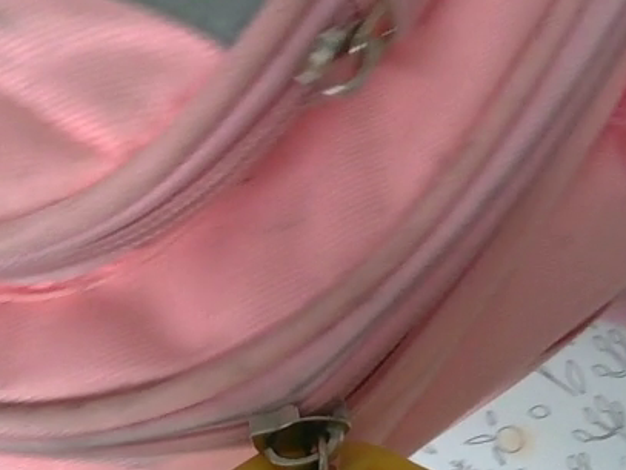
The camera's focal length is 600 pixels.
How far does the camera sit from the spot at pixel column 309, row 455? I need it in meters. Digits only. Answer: 0.085
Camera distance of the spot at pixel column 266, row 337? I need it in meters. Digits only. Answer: 0.089
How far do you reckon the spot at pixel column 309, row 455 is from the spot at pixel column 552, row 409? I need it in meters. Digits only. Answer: 0.146
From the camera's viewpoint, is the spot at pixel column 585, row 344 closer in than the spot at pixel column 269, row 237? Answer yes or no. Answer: no
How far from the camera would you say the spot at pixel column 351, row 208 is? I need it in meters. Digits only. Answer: 0.090
